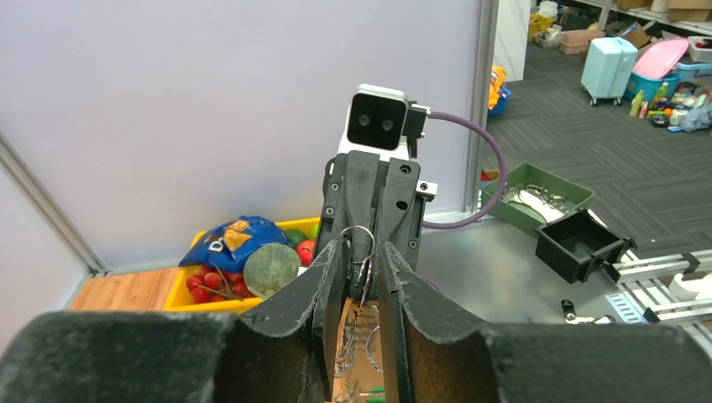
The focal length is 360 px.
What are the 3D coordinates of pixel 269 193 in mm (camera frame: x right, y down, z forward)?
(-228, -28, 894)

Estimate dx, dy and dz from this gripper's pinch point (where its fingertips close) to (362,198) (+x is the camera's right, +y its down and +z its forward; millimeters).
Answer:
(1, -21, 78)

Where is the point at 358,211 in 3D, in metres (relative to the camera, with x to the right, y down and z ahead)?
(-0.002, 0.004, 0.218)

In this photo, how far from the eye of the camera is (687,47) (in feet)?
9.93

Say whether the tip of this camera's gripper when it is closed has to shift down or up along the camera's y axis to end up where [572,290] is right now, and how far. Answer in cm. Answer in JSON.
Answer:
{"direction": "down", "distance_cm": 15.8}

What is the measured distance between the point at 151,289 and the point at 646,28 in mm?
4859

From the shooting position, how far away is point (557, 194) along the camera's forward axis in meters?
0.96

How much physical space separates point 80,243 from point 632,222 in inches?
98.40

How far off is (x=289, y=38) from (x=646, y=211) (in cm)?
229.2

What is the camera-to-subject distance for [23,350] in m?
0.03

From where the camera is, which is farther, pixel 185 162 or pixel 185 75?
pixel 185 162

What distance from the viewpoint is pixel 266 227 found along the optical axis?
860mm

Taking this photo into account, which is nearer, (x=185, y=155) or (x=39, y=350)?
(x=39, y=350)

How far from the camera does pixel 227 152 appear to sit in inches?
32.20

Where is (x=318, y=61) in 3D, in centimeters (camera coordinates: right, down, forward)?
(-8.7, -28.5, 72.0)

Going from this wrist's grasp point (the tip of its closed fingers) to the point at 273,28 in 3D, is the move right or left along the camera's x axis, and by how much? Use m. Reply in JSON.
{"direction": "left", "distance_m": 0.166}

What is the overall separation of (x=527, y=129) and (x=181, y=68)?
2884 millimetres

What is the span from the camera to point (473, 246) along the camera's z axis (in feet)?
2.86

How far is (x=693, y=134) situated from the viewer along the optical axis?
8.854ft

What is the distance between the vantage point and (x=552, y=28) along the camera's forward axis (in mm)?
4571

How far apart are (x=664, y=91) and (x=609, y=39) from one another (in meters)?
0.66

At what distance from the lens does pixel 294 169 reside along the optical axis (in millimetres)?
860

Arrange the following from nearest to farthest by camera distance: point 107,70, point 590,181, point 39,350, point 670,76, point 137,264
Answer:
point 39,350
point 107,70
point 137,264
point 590,181
point 670,76

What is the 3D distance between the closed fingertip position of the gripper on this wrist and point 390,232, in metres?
0.06

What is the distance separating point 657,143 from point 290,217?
9.693 ft

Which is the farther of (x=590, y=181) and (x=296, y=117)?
(x=590, y=181)

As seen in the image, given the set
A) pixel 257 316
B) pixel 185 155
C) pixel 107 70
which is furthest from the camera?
pixel 185 155
